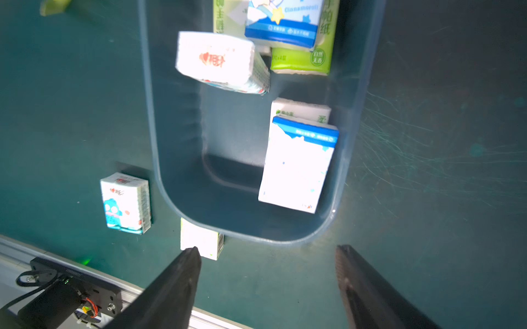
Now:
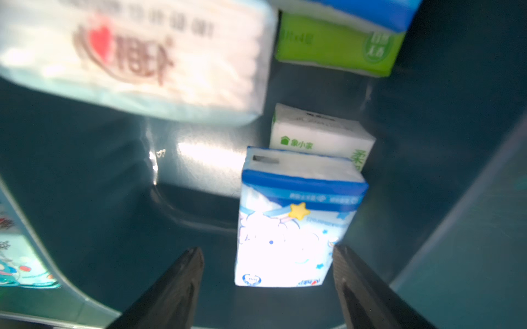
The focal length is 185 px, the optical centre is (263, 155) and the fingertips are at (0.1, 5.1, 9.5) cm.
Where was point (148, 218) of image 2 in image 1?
[200, 172]
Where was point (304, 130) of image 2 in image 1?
[288, 105]
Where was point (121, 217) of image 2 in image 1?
[188, 164]
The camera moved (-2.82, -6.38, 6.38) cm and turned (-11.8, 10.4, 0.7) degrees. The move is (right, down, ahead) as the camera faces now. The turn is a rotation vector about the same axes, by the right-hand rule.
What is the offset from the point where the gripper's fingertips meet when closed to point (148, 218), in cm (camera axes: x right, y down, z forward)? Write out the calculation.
Match in image 1: (200, 172)
Lens distortion: small
With the camera's turn undone = (200, 172) rotated by (11.8, -10.4, -0.7) degrees = (159, 135)
Disparity in y = 135 - 218 = -83 px
Pixels from centre = 135 - 155 = -20 px
Depth = (focal length * move down - pixels from centre * move ahead) / disparity = (185 * (-6.38) - (-20) * 6.38) / (-83) = (-1180.3 - (-127.6)) / (-83) = -1052.7 / (-83) = 12.7 cm
Right of the camera ~ -7.9 cm
Down from the camera ~ 4.0 cm
From the fingertips = (right, down, depth) - fingertips = (-7.9, 4.0, 12.7) - (0.1, 5.1, 9.5) = (-8.0, -1.1, 3.2) cm
If I closed now, would that point be between the fingertips? no
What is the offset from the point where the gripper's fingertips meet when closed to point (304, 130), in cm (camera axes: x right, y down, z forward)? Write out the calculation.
Match in image 1: (288, 105)
Lens distortion: small
With the camera's turn undone = (288, 105) rotated by (11.8, -10.4, -0.7) degrees = (254, 61)
Disparity in y = 61 - 130 = -69 px
Pixels from centre = 61 - 155 = -94 px
Depth = (focal length * move down - pixels from centre * move ahead) / disparity = (185 * (-6.38) - (-94) * 6.38) / (-69) = (-1180.3 - (-599.72)) / (-69) = -580.58 / (-69) = 8.4 cm
Right of the camera = (x - centre x) * depth / focal length = (304 - 263) * 8.4 / 185 = 1.9 cm
Down from the camera = (y - centre y) * depth / focal length = (130 - 155) * 8.4 / 185 = -1.1 cm
From the fingertips = (right, down, depth) - fingertips = (1.9, -1.1, 8.4) - (0.1, 5.1, 9.5) = (1.8, -6.2, -1.1) cm
If I closed now, would that point be between the fingertips? no
